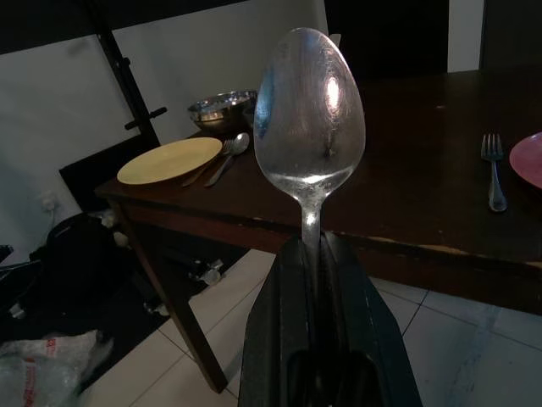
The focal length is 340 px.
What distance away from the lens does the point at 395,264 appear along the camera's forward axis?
0.348 metres

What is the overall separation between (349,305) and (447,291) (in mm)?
305

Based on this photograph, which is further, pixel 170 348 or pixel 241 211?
pixel 170 348

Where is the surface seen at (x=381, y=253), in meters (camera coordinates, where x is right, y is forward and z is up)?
(0.111, 0.350, -0.054)

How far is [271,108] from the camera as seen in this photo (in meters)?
0.132

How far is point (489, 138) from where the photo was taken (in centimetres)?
47.5

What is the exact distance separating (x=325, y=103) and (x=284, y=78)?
0.019 metres

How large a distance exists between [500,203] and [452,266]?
0.092 metres

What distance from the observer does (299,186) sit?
12.7cm

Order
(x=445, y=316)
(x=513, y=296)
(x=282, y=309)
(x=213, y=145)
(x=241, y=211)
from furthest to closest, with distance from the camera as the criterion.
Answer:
(x=445, y=316), (x=213, y=145), (x=241, y=211), (x=513, y=296), (x=282, y=309)

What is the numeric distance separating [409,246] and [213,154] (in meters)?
0.452

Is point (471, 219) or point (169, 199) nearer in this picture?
point (471, 219)

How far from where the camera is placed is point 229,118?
790mm

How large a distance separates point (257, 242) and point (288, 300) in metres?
0.394

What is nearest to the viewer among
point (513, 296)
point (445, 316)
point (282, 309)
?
point (282, 309)

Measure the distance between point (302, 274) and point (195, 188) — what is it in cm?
52.8

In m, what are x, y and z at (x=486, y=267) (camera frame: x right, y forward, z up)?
(0.182, 0.295, -0.057)

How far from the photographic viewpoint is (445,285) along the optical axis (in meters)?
0.327

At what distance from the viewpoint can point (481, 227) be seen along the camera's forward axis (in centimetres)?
32.5

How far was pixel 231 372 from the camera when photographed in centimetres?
103.6

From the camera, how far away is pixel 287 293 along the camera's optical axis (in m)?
0.077

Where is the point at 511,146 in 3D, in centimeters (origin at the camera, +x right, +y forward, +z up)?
(30.5, 44.3, 6.9)

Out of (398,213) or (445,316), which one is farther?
(445,316)
